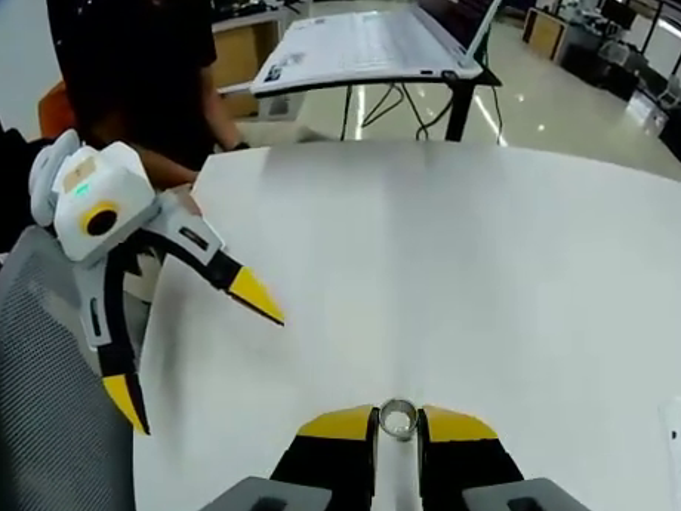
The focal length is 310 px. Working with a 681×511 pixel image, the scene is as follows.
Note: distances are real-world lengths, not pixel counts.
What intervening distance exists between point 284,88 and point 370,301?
0.25 metres

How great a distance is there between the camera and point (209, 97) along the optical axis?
0.75 metres

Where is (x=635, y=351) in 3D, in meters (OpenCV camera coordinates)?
(0.333, 0.108, 0.226)

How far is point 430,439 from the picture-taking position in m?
0.08

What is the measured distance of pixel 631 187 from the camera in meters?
0.40

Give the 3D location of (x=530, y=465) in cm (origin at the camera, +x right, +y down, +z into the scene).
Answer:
(15.5, 18.1, 18.6)

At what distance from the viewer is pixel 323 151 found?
0.44 metres

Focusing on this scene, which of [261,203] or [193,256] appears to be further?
[261,203]

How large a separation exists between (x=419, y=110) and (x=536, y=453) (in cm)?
226.8

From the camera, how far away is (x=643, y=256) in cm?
30.1

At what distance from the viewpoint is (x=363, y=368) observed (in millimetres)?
258

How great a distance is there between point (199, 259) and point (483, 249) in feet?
0.93

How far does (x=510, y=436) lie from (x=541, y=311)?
0.14 meters

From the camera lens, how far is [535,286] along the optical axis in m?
0.29

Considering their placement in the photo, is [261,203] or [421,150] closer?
[261,203]

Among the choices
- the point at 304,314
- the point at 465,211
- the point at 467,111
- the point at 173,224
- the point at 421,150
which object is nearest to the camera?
the point at 173,224

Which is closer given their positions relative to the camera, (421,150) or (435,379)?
(435,379)

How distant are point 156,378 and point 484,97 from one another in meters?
2.95

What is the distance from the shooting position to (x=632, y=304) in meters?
0.26

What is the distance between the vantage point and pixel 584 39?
8.506 ft

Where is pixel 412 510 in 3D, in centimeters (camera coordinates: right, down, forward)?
(4.7, 19.9, 18.1)

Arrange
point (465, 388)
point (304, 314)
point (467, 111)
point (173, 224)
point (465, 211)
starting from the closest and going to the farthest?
point (173, 224) < point (465, 388) < point (304, 314) < point (465, 211) < point (467, 111)

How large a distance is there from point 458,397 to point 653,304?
321mm
